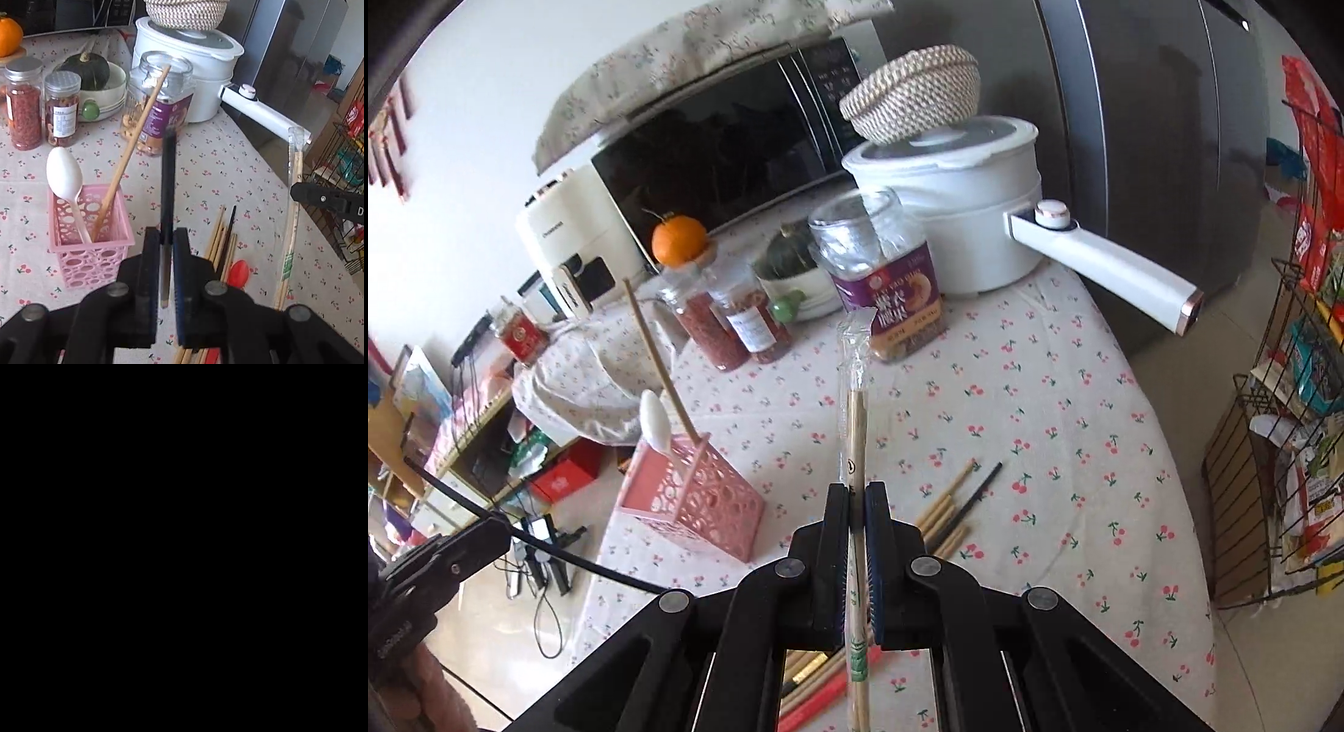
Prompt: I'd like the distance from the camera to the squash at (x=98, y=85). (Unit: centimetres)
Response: 46.5 cm

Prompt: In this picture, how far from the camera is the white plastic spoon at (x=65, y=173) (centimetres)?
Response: 24.5 cm

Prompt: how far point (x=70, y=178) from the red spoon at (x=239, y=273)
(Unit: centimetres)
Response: 24.2 cm

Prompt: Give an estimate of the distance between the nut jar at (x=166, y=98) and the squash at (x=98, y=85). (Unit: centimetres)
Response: 15.3 cm

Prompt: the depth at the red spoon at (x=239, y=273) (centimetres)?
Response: 34.3 cm

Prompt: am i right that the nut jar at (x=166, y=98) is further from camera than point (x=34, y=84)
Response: yes

